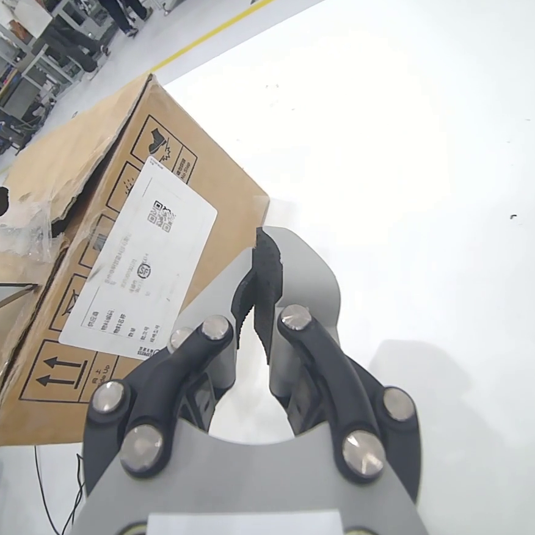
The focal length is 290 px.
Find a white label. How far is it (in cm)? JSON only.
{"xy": [125, 311], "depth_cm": 19.1}
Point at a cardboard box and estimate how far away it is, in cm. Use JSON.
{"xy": [22, 388], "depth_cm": 14.7}
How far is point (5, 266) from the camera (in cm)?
21.0
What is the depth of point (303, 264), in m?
0.100
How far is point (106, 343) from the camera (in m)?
0.182
